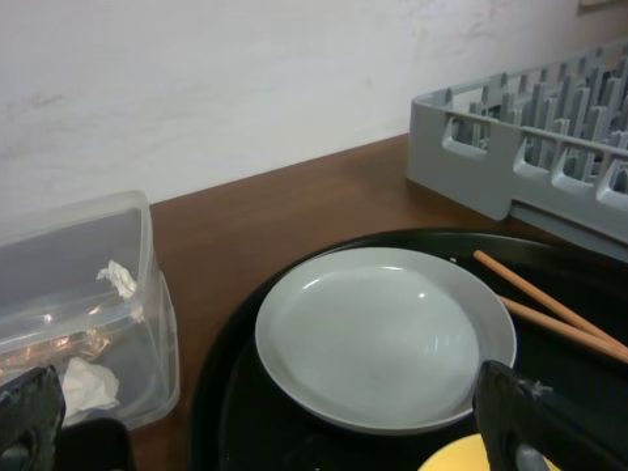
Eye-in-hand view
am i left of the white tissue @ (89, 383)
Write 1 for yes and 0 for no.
0
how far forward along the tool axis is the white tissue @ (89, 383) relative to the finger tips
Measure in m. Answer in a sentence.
The axial distance from the jaws to the white tissue @ (89, 383) is 0.135m.
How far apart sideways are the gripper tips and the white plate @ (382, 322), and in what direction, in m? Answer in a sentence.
To line the gripper up with the white plate, it needs to move 0.090m to the right.
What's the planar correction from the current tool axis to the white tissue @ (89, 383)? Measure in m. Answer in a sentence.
Aligning the claw with the white tissue @ (89, 383) in the gripper's frame takes 0.119m to the left and 0.136m down.
